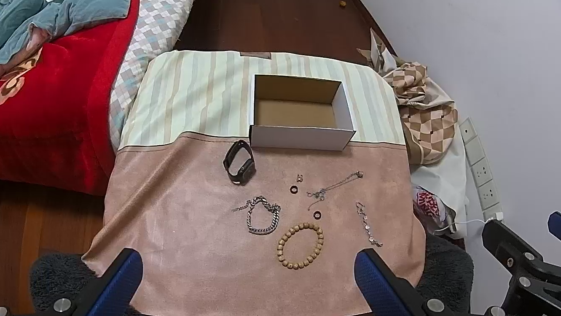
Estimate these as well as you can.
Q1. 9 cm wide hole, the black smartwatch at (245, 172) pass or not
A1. Yes

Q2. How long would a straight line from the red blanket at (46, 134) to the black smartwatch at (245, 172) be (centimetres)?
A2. 48.9 cm

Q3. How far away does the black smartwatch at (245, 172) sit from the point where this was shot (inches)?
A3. 16.8 in

